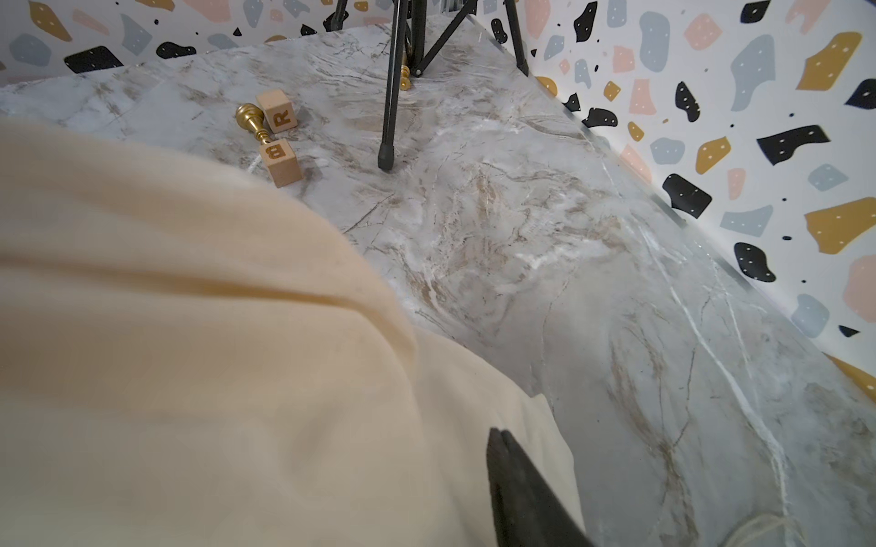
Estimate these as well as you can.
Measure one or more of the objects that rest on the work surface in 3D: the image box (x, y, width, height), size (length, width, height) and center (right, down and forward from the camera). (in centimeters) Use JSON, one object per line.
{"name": "wooden letter block", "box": [260, 139, 43, 49], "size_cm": [3.2, 2.8, 2.9], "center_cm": [-16.4, -10.6, 31.9]}

